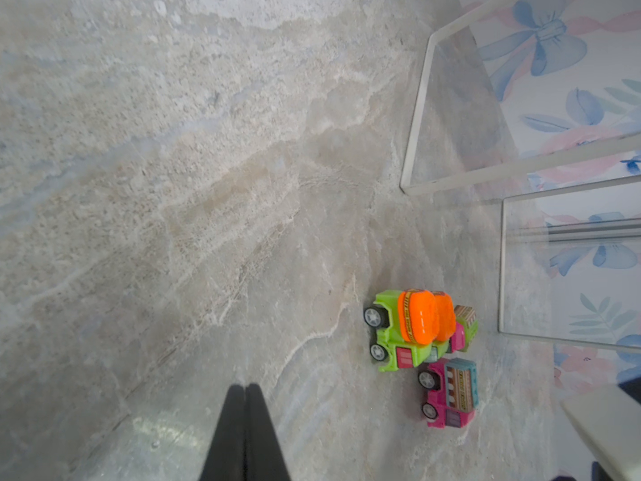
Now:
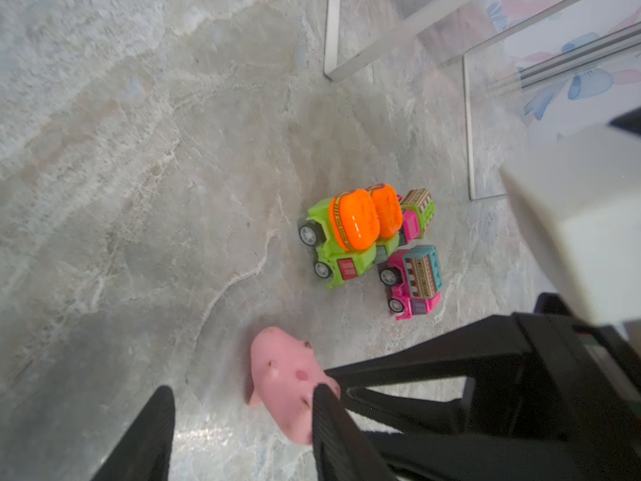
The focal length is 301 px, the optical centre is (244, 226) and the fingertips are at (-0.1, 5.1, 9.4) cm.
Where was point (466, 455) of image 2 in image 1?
out of view
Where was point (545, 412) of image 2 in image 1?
out of view
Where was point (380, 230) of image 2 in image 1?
[439, 332]
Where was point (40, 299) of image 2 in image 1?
[192, 302]
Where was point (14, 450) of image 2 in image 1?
[147, 420]
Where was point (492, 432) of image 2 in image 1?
out of view
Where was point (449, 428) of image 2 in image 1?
out of view
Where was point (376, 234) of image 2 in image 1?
[435, 334]
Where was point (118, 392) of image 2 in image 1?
[219, 402]
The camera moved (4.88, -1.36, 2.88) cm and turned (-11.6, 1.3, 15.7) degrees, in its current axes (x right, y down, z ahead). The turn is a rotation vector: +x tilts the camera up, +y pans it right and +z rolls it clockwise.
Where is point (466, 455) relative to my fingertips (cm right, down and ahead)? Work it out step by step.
In image 1: out of view, so can't triangulate
Depth ≈ 9.0 cm
Right of the camera ≈ 6.7 cm
Down from the camera ≈ 6.4 cm
Offset = (right, down, depth) − fingertips = (6.7, 6.4, 9.0) − (-0.1, 5.1, 9.4) = (6.8, 1.3, -0.4) cm
Between the fingers? no
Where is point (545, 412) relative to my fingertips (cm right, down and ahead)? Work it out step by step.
In image 1: out of view, so can't triangulate
Depth ≈ 9.8 cm
Right of the camera ≈ 9.8 cm
Down from the camera ≈ 5.7 cm
Offset = (right, down, depth) − fingertips = (9.8, 5.7, 9.8) − (-0.1, 5.1, 9.4) = (9.9, 0.6, 0.4) cm
Between the fingers? no
